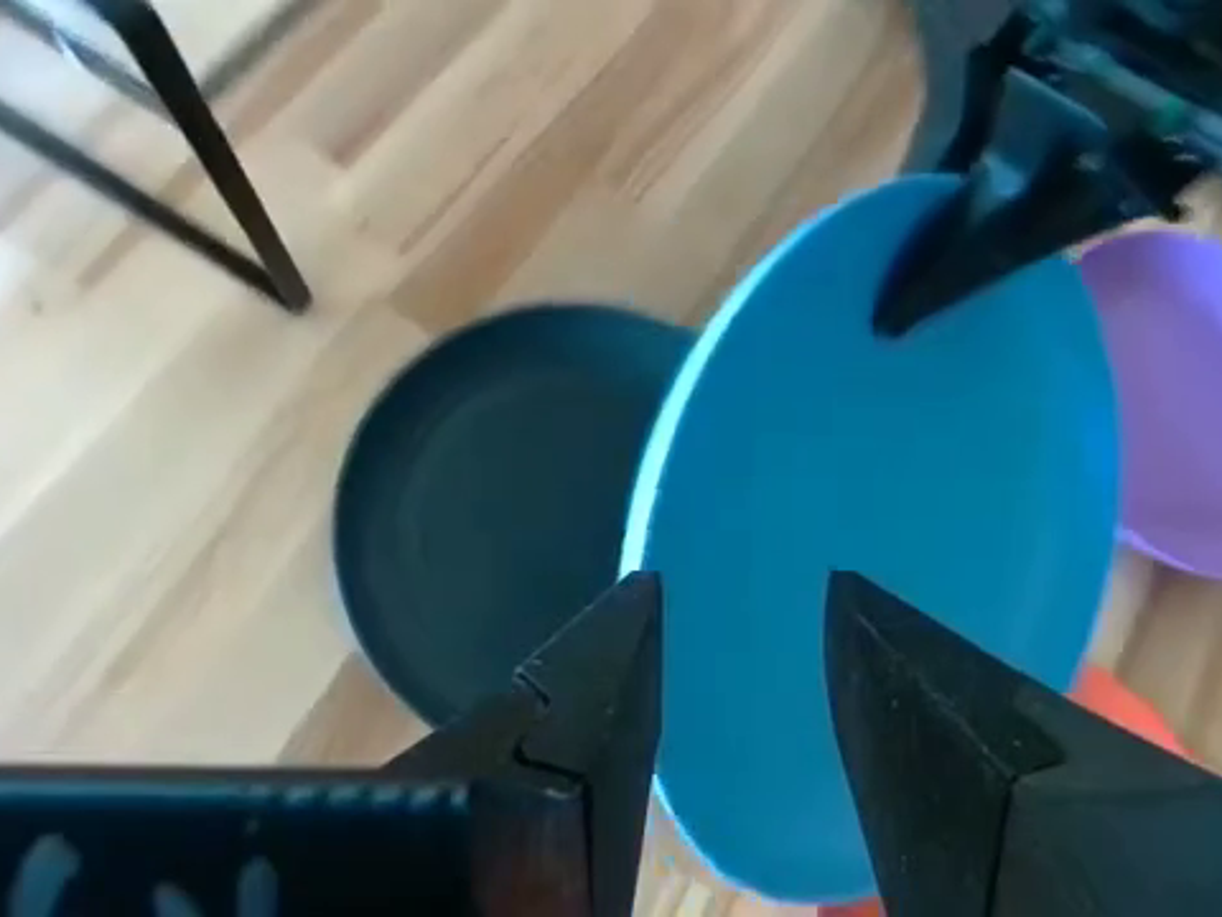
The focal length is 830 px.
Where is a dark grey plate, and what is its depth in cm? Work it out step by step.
Position in the image: (502, 431)
Endpoints: (418, 712), (547, 307)
Size in pixels = sqrt((547 - 418)**2 + (712 - 307)**2) = 425 px
Real size ~ 17.5 cm
Depth = focal length * real size / size in pixels = 830 * 17.5 / 425 = 34.2 cm
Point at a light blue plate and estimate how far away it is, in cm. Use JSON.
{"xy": [892, 459], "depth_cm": 25.0}
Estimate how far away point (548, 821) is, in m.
0.044
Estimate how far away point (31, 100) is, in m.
0.359
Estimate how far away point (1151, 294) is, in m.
0.473
